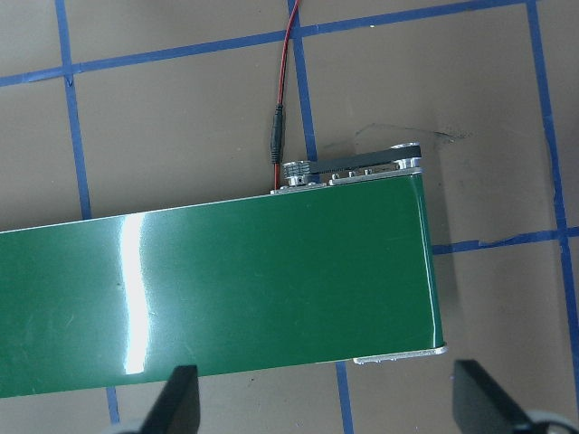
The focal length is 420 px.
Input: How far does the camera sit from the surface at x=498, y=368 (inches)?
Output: 17 in
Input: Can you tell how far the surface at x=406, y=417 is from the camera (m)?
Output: 0.43 m
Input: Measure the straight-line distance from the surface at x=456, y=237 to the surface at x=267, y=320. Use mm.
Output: 208 mm
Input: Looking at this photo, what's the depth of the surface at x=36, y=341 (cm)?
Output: 38 cm
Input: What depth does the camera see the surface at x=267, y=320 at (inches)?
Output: 15 in
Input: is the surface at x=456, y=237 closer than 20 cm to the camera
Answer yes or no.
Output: no
